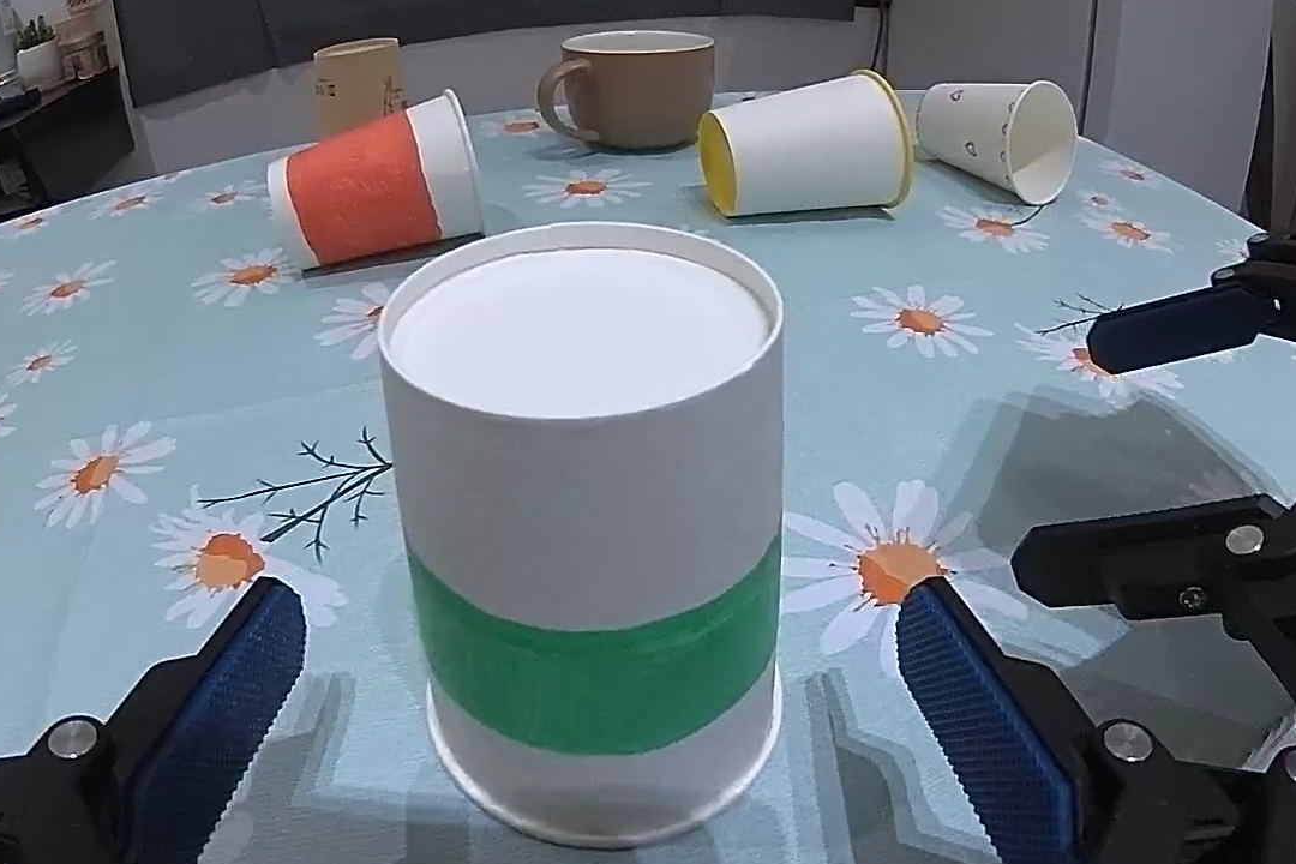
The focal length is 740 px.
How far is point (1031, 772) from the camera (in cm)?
6.5
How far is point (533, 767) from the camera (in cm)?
10.8
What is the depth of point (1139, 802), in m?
0.05
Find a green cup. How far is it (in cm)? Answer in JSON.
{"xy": [587, 520], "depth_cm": 8.2}
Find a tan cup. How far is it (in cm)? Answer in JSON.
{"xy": [355, 82], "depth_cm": 37.6}
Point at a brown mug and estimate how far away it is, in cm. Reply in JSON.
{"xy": [629, 88], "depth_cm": 41.8}
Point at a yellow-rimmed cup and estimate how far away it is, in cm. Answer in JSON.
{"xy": [803, 160], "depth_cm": 32.7}
